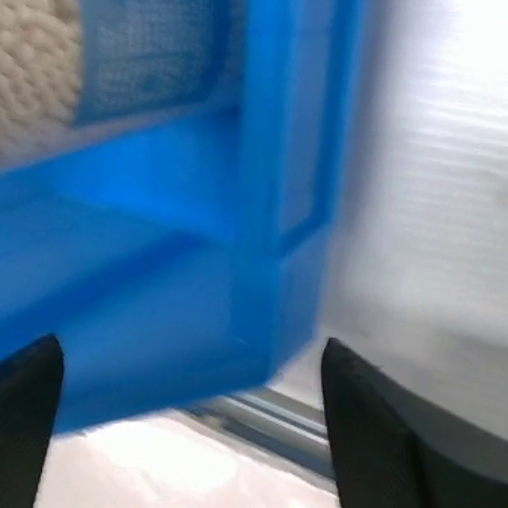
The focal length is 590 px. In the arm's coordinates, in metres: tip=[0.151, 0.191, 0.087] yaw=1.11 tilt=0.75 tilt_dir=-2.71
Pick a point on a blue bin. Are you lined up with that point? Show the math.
Blue bin: pixel (163, 246)
Going straight down, the gripper lands at: (230, 323)
Offset right in the picture ≈ -0.060 m
Offset up in the picture ≈ -0.005 m (measured in the arm's xy plane; from this camera angle, the point appears above the landing spot)
Picture right, in the arm's axes = (cos(yaw), sin(yaw)) = (cos(1.11), sin(1.11)) = (0.445, 0.896)
Picture up, in the arm's axes = (-sin(yaw), cos(yaw)) = (-0.896, 0.445)
Move = offset right × picture right + offset up × picture up = -0.060 × (0.445, 0.896) + (-0.005) × (-0.896, 0.445) = (-0.022, -0.056) m
New position = tip + move = (0.151, 0.191) + (-0.022, -0.056) = (0.129, 0.135) m
Length of the move = √((-0.022)² + (-0.056)²) = 0.060 m
Lined up (within 0.02 m)? 0.060 ≥ 0.02, so no
